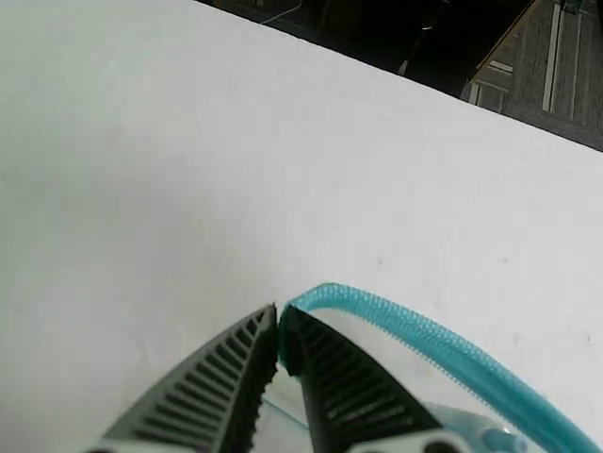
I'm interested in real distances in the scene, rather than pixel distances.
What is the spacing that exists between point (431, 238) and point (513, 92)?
1.198 meters

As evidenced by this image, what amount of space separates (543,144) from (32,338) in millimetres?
411

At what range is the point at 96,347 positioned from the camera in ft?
0.915

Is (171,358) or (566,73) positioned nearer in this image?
(171,358)

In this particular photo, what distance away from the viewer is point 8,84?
328 millimetres

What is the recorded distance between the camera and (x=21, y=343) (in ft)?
0.903

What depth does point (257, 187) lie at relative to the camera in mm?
323

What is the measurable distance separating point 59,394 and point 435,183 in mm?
303

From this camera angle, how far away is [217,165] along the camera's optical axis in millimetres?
325

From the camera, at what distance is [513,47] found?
1.359 meters

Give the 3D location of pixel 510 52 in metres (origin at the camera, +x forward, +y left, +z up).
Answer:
(1.352, -0.662, 0.551)

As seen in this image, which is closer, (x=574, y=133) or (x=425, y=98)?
(x=425, y=98)

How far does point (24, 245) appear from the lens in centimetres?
29.4

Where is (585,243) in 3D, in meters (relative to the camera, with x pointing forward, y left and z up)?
(0.337, -0.225, -0.013)

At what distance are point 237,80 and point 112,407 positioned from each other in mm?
255

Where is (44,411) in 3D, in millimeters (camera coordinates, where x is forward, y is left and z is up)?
(265, 159, -114)

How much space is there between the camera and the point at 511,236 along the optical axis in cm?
33.1

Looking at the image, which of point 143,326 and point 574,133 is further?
point 574,133

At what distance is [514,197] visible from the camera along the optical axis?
1.121ft

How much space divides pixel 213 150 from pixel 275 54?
10.3 centimetres

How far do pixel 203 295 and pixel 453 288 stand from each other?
18.1cm
